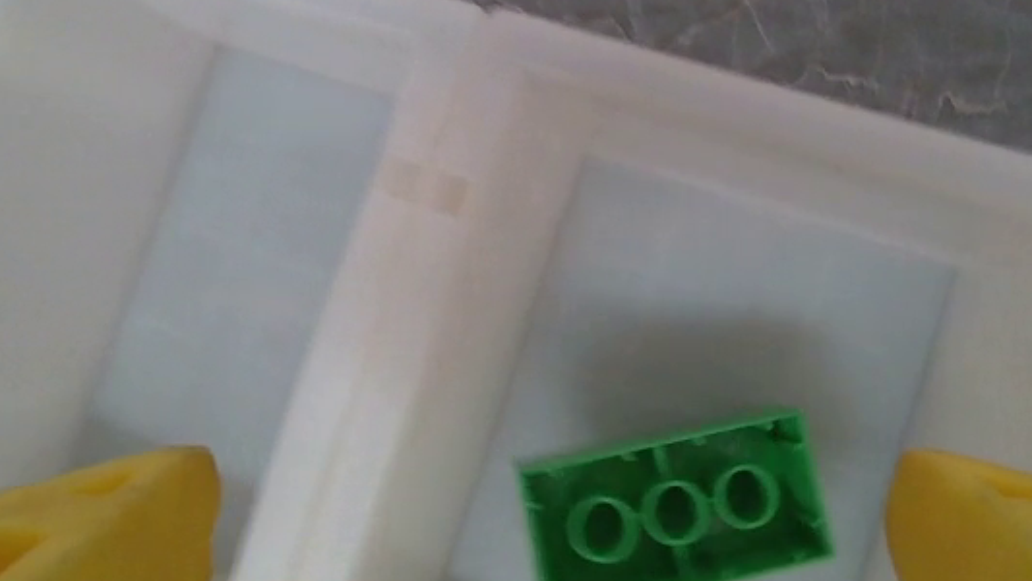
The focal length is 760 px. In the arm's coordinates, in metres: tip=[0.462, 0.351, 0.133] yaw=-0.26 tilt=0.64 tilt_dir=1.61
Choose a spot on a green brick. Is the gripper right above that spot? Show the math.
Green brick: at (672, 539)
Where the gripper would land: (641, 398)
Gap right in the picture ≈ 0.008 m
Gap up in the picture ≈ -0.028 m
Picture right, in the arm's axes = (cos(yaw), sin(yaw)) = (cos(-0.26), sin(-0.26)) = (0.966, -0.257)
Picture up, in the arm's axes = (-sin(yaw), cos(yaw)) = (0.257, 0.966)
Move = gap right × picture right + gap up × picture up = 0.008 × (0.966, -0.257) + (-0.028) × (0.257, 0.966) = (0.001, -0.029) m
New position = tip + move = (0.462, 0.351) + (0.001, -0.029) = (0.463, 0.322) m
Length of the move = √(0.001² + (-0.029)²) = 0.029 m
Lined up (within 0.02 m)? 0.029 ≥ 0.02, so no
